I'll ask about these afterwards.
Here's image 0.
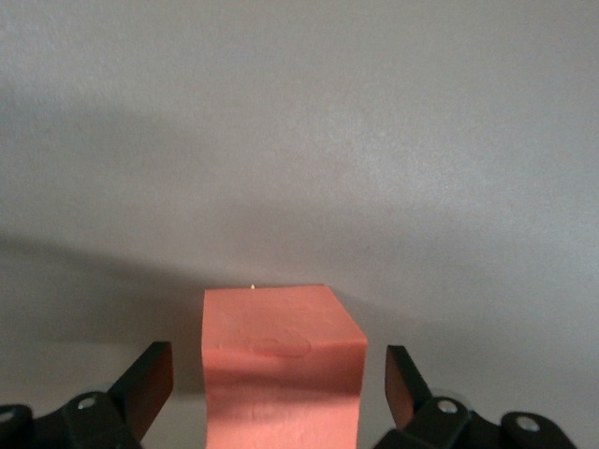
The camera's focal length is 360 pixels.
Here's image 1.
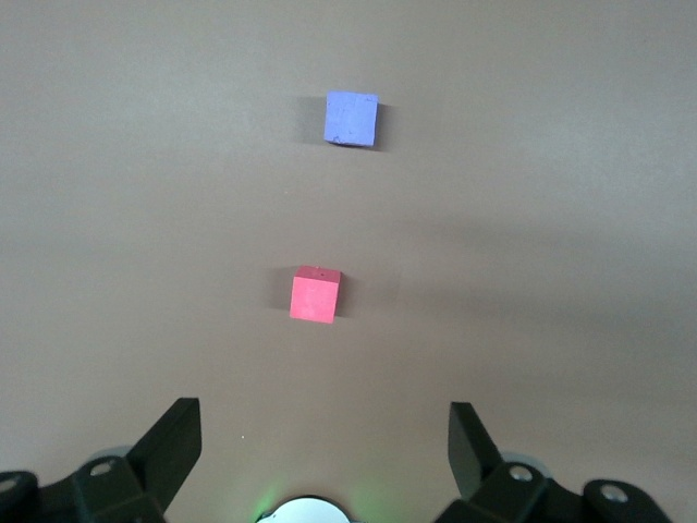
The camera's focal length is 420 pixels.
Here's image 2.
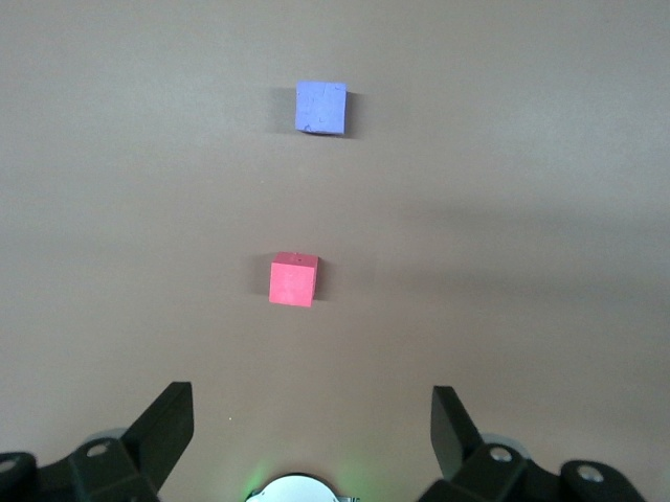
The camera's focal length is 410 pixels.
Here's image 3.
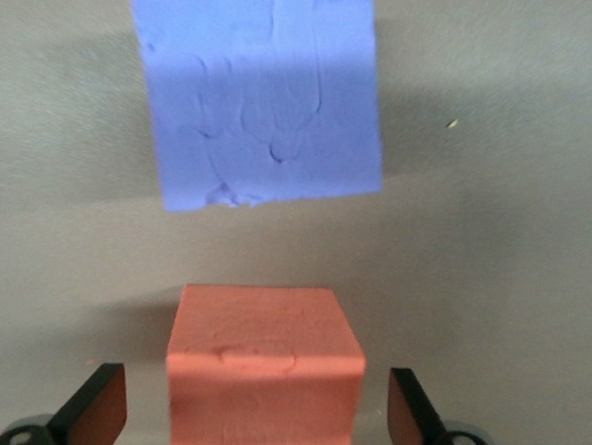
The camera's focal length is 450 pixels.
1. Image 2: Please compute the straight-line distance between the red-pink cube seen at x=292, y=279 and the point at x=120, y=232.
approx. 0.280m
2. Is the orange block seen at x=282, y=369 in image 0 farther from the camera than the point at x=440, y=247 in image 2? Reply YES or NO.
NO
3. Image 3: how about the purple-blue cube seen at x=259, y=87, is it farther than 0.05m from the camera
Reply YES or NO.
YES
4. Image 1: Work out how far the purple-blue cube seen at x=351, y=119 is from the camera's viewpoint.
approx. 0.513m
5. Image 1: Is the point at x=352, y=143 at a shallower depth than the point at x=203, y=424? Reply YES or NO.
YES
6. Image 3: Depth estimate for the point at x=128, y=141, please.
approx. 0.171m
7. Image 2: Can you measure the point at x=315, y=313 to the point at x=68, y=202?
approx. 0.408m
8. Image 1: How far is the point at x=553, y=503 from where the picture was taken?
approx. 0.100m
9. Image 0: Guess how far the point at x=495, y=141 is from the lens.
approx. 0.188m
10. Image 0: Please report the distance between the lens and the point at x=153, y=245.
approx. 0.165m
